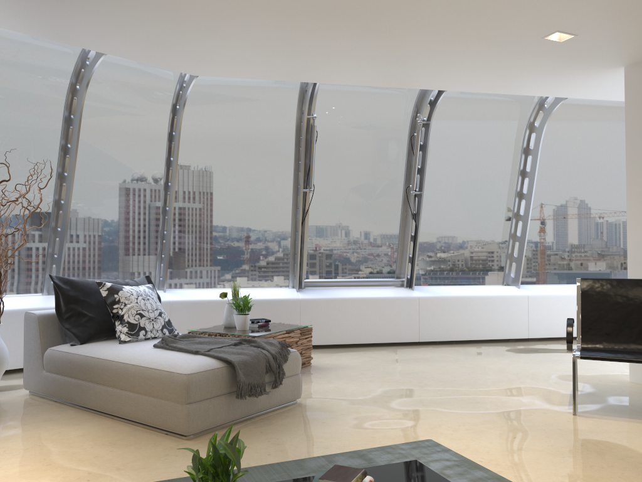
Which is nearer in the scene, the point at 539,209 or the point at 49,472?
the point at 49,472

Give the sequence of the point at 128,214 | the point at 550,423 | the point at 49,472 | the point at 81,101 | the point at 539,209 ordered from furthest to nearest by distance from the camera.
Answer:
the point at 539,209
the point at 128,214
the point at 81,101
the point at 550,423
the point at 49,472

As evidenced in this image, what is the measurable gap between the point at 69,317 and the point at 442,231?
4.83 m

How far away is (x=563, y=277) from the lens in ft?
26.5

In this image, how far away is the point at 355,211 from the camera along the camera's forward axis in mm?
7234

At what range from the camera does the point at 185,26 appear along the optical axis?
13.9 ft

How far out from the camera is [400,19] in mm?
4134

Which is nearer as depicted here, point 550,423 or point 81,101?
point 550,423

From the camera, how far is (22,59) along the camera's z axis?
5248 mm

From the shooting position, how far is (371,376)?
209 inches

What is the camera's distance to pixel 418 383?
500cm

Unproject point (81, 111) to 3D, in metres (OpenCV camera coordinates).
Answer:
(-2.39, -1.29, 5.55)

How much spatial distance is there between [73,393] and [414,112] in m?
4.93

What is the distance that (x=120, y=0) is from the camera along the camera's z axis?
151 inches

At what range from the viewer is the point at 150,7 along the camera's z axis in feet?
12.9

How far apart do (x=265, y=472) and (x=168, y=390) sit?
96cm

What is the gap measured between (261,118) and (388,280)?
2664 millimetres

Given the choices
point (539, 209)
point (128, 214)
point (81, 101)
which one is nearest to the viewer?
point (81, 101)

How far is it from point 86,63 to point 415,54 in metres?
3.19

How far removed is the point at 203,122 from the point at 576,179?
5.09m

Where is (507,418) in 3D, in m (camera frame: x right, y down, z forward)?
(1.32, 1.25, 3.93)

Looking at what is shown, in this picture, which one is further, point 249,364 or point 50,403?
point 50,403

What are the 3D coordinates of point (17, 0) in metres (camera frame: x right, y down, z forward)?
(-2.08, -1.65, 3.82)
